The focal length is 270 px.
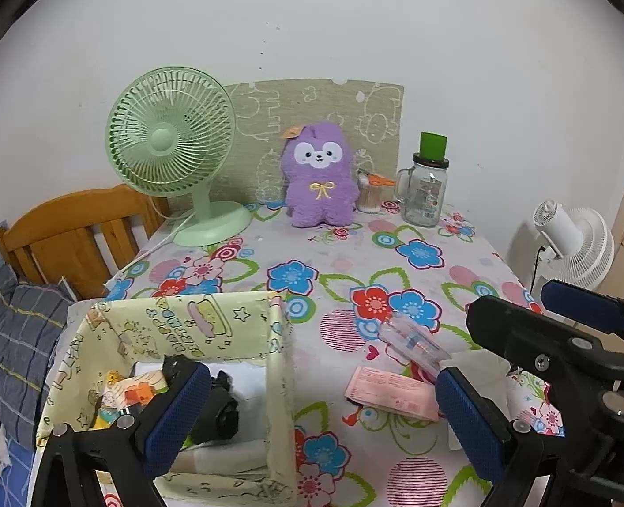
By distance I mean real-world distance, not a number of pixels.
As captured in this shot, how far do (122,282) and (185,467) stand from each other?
359 mm

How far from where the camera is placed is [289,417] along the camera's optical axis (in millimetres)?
152

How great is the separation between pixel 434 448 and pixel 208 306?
23.5 cm

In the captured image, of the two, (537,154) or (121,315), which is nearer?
(121,315)

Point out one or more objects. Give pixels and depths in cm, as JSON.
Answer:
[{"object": "tabletop", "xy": [407, 476], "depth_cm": 15.6}, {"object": "yellow fabric box", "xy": [281, 376], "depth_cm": 15.4}]

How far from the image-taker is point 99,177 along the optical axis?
54.1 cm

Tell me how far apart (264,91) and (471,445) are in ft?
2.021

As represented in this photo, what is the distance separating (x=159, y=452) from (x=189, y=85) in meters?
0.408

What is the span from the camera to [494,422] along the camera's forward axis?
0.058 meters

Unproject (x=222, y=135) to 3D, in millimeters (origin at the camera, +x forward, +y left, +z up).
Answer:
(368, 135, 181)

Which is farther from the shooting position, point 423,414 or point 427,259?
point 427,259

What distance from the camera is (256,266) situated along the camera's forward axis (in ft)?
1.352

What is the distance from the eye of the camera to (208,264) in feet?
1.387

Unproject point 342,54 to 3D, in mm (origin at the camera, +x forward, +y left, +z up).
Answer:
(455, -58, 422)

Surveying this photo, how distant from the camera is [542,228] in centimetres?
52.1

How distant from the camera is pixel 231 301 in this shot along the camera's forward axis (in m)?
0.212

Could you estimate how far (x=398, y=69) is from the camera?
1.542ft

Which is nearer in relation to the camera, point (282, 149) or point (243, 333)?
point (243, 333)
